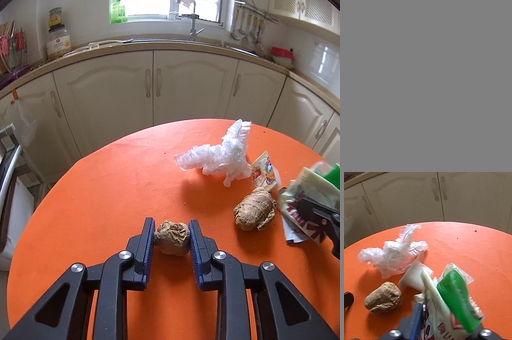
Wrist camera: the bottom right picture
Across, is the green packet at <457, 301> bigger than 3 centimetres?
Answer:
No.
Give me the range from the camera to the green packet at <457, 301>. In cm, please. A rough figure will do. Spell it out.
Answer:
Eight centimetres.
